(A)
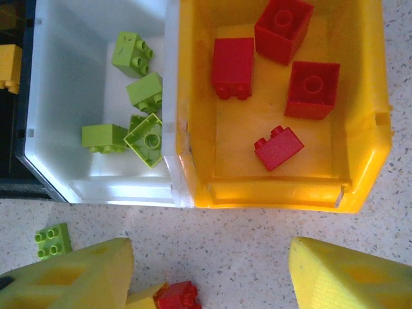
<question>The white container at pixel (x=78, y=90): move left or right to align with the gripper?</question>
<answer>right</answer>
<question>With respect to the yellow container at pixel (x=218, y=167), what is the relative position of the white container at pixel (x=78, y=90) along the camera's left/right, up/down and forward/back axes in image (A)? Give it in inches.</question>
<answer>left 5.0in / up 2.8in / forward 0.0in</answer>
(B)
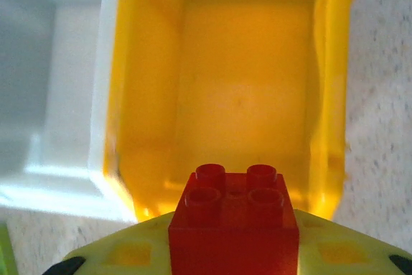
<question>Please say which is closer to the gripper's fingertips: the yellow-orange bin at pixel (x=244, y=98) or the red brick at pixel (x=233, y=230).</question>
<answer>the red brick</answer>
